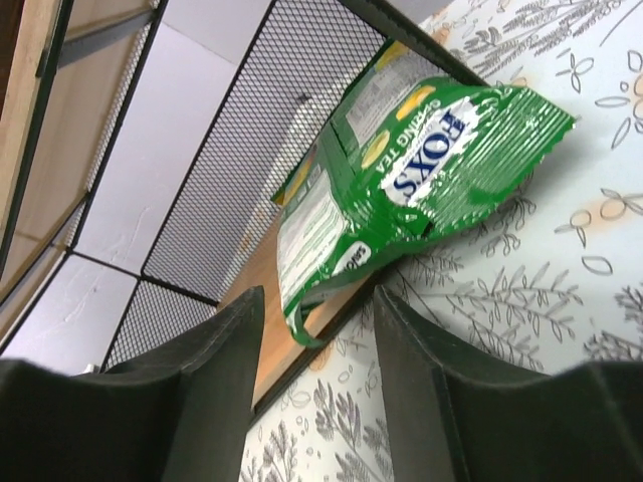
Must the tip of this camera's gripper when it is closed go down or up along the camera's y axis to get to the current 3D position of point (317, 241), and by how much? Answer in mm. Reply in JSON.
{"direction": "up", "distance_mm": 21}

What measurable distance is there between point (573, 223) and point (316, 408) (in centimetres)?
14.7

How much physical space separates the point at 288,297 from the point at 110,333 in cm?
38.8

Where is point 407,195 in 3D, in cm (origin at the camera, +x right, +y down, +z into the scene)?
(3.2, -1.9, 14.8)

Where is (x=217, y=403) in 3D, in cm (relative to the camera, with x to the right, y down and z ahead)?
(-2.2, 3.4, 8.4)

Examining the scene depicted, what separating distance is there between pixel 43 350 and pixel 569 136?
52.9 centimetres

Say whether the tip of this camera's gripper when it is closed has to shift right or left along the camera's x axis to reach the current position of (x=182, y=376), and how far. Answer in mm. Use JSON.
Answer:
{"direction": "left", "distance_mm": 22}

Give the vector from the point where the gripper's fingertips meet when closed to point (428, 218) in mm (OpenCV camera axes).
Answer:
(40, -29, -5)

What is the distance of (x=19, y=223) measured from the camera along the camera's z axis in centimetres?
18.1

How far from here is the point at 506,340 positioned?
0.414 ft

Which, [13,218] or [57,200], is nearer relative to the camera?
[13,218]

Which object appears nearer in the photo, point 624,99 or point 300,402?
point 624,99

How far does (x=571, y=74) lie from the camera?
14.6 cm

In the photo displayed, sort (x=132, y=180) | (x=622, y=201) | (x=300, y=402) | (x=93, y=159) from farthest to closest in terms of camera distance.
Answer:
(x=132, y=180), (x=93, y=159), (x=300, y=402), (x=622, y=201)

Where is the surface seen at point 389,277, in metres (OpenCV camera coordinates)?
(0.033, 0.016, 0.194)

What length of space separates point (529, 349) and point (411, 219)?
0.06 metres

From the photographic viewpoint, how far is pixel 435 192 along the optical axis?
14.2 cm

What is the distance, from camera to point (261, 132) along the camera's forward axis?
50.4cm

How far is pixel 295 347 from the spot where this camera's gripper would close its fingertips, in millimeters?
82

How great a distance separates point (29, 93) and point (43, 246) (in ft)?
0.50

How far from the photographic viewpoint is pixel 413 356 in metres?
0.09

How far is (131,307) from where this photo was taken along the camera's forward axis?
1.123 feet

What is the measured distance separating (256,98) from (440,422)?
490 mm

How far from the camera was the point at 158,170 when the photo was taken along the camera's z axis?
480 mm

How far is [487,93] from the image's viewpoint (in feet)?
0.43

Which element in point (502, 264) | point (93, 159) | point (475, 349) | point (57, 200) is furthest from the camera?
point (93, 159)

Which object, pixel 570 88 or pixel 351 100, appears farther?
pixel 351 100
